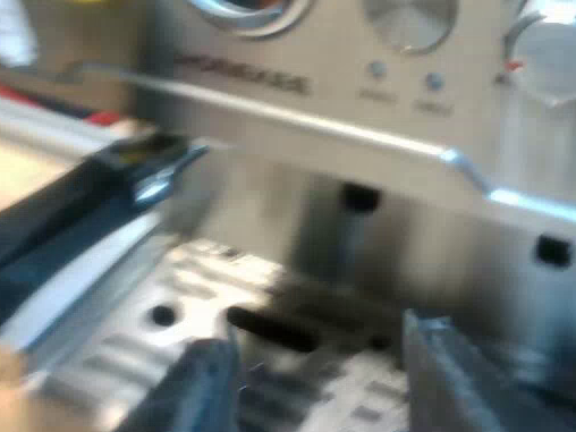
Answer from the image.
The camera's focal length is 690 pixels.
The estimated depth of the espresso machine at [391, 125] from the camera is 16.9 centimeters.
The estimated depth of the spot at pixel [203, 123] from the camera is 19.4 centimeters.
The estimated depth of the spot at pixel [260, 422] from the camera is 32.1 centimeters.
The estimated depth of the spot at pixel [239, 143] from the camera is 19.2 centimeters.
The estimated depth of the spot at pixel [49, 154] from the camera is 60.3 centimeters.
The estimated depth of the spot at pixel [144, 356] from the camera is 35.8 centimeters.
